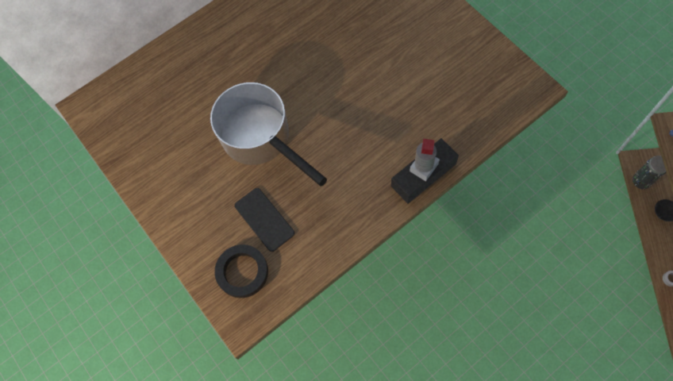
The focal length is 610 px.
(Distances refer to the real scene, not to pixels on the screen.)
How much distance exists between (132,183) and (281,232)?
1.258 feet

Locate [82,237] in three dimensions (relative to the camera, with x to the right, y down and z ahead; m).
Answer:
(-0.900, 0.167, 2.162)

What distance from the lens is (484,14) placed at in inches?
94.97

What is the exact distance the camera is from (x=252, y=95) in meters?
1.466

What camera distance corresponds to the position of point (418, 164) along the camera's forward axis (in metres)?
1.308

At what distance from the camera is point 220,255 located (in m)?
1.343

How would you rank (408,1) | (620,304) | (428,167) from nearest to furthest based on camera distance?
1. (428,167)
2. (408,1)
3. (620,304)

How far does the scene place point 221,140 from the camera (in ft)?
4.487

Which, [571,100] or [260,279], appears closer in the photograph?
[260,279]

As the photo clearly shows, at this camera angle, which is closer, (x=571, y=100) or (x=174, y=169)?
(x=174, y=169)

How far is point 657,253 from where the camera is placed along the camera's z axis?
201.1 centimetres

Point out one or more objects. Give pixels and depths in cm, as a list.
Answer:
- pot [254, 125]: 148.0 cm
- block [416, 184]: 134.9 cm
- cylinder [424, 159]: 127.2 cm
- phone [264, 219]: 138.5 cm

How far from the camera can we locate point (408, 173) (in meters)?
1.360

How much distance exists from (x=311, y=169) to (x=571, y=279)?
1.137 m

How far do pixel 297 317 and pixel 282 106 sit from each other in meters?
0.857

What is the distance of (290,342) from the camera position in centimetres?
198.6

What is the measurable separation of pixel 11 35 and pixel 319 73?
2.266 ft

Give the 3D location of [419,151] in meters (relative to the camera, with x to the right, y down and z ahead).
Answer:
(0.174, -0.082, 1.280)
